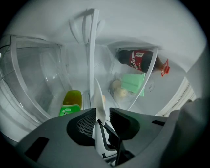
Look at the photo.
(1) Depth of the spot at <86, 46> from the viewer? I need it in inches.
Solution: 10.1 in
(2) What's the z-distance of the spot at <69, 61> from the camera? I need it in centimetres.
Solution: 27.1 cm
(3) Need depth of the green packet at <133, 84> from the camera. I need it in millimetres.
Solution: 226 mm
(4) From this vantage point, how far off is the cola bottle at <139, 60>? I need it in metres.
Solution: 0.180 m
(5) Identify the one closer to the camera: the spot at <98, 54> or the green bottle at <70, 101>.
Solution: the green bottle at <70, 101>
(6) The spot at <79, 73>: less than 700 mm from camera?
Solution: yep
